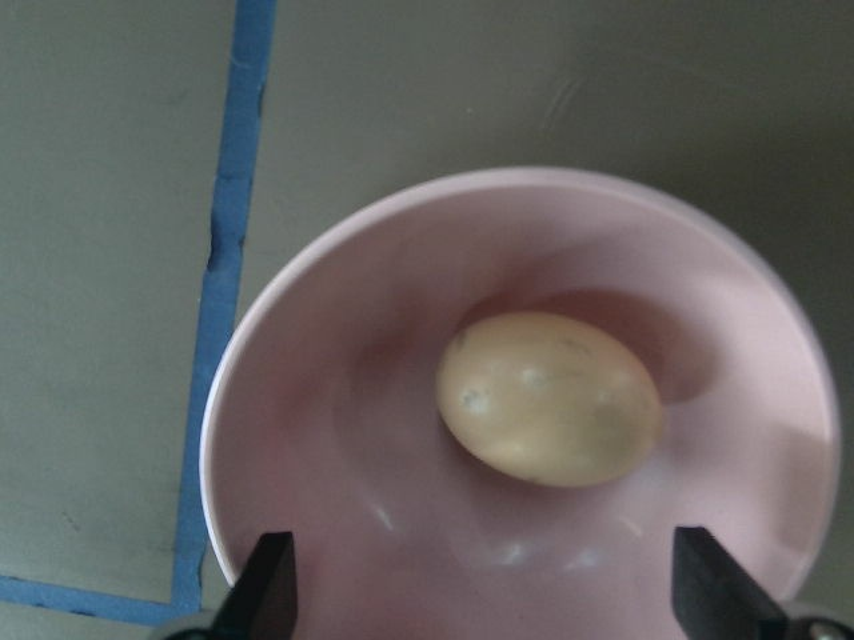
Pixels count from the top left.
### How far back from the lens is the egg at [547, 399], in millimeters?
approx. 143 mm

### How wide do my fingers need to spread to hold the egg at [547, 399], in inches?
approx. 2.2 in

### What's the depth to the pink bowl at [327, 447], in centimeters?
approx. 16.8 cm

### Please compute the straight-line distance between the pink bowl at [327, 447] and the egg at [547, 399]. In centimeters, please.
approx. 6.3 cm

